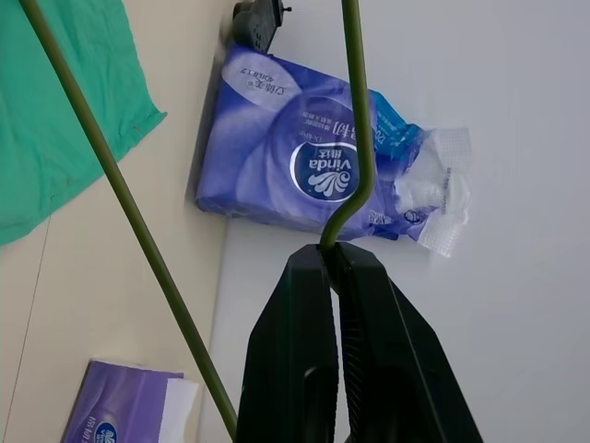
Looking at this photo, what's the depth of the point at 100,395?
13.0 inches

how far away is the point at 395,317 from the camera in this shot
2.6 inches

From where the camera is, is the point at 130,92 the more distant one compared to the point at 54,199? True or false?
true

